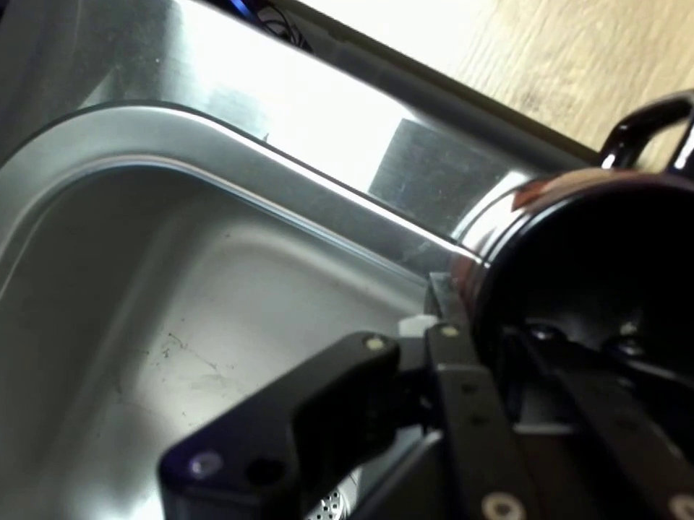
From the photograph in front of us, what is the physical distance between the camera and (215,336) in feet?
1.388

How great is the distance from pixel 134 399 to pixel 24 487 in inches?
3.72

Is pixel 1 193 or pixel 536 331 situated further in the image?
pixel 1 193

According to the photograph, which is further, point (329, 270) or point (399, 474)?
point (329, 270)

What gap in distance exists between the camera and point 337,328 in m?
0.412

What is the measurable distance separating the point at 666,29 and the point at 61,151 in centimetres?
28.7

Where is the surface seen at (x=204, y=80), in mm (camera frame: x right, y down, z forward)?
(-70, -89, 263)

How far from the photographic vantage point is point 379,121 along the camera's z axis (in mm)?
252

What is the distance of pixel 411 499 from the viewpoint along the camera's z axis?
80 mm

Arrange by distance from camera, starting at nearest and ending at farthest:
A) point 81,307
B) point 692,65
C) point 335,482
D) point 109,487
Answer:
point 335,482, point 692,65, point 81,307, point 109,487

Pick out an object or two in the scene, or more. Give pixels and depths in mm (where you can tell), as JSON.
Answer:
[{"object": "sink", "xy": [216, 347], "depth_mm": 425}, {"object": "wooden counter", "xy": [585, 58], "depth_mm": 225}, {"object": "mug", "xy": [650, 267]}]

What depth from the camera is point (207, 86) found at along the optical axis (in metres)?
0.263

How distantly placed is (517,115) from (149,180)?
203mm

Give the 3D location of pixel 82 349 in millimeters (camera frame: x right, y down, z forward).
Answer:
(-194, 66, 393)

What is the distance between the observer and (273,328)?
16.45 inches

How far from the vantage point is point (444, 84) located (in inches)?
9.61

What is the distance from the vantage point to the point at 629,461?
0.253ft

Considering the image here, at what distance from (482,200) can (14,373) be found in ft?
0.998
